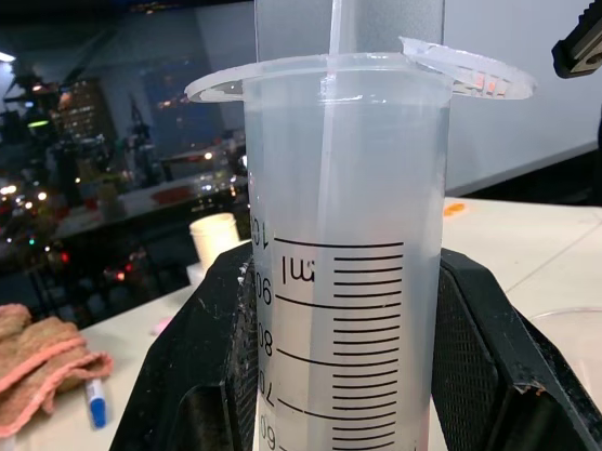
(1) Report the point-to-point distance between the surface at x=309, y=343 and the surface at x=429, y=237. Answer in a sentence.
Solution: It's about 1.1 in.
(2) Which is more close to camera, the surface at x=574, y=48 or the surface at x=481, y=275? Answer in a sentence.
Solution: The surface at x=481, y=275 is closest.
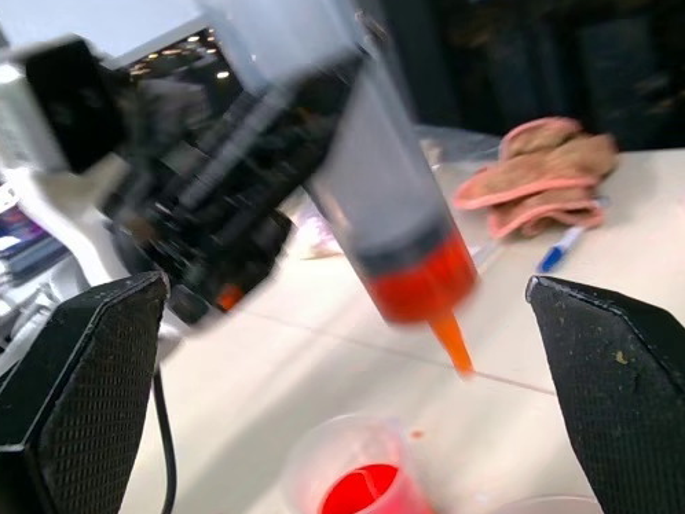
(3) Report the point-to-point distance between the surface at x=77, y=462 and the surface at x=245, y=135. Answer in a sentence.
Solution: It's about 3.9 in.
(4) Which is more close to camera, the surface at x=245, y=135 or the surface at x=403, y=294? Answer in a sentence.
Solution: The surface at x=245, y=135 is closest.
